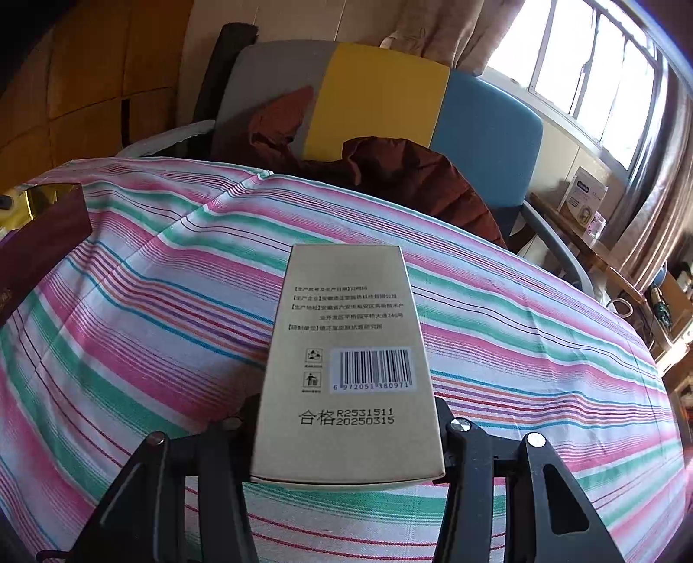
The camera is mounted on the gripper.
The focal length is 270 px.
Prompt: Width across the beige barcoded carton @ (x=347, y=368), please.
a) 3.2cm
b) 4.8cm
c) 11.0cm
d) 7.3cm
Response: b)

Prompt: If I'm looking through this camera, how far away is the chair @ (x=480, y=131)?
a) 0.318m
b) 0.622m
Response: b)

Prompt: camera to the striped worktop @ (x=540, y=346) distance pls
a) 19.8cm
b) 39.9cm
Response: a)

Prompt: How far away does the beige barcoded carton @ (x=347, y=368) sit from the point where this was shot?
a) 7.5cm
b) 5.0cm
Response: a)

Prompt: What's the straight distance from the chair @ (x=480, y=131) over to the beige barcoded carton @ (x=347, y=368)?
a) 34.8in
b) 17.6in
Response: a)

